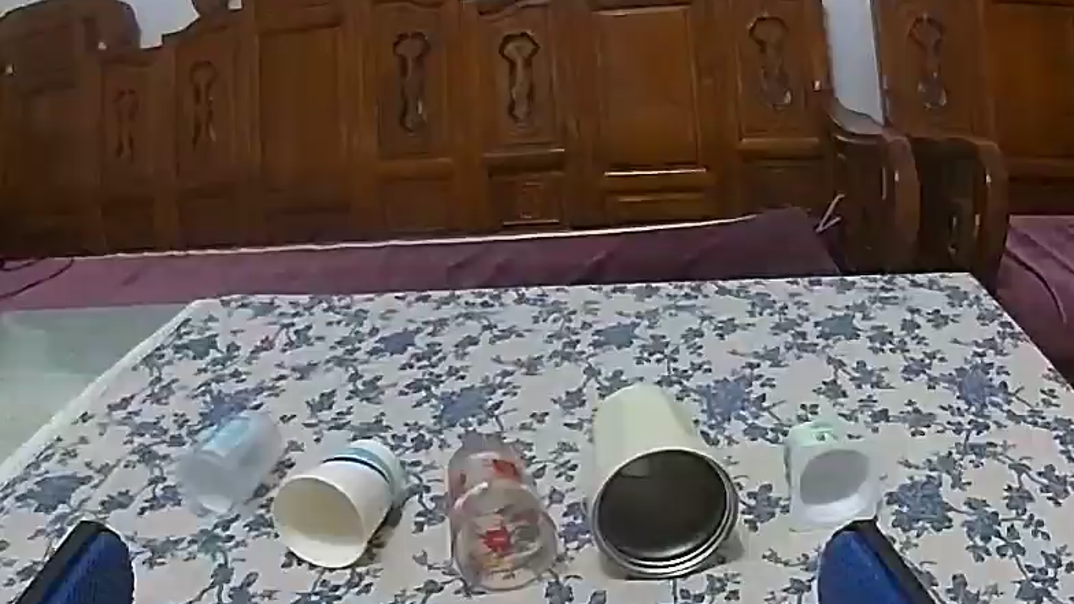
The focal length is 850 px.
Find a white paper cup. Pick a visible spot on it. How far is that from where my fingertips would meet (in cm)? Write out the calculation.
Where the fingertips would meet: pixel (484, 529), depth ≈ 12.9 cm
White paper cup: pixel (333, 501), depth ≈ 53.7 cm
Ahead = object depth − fingertip depth = 53.7 − 12.9 = 40.8 cm
Right of the fingertips ≈ -9.5 cm
Down from the fingertips ≈ 9.7 cm
Total distance = √(ahead² + right² + down²) = √(40.8² + (-9.5)² + 9.7²) = 43.0 cm
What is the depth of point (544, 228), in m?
1.627
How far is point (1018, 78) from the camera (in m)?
1.369
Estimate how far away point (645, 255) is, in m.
1.403
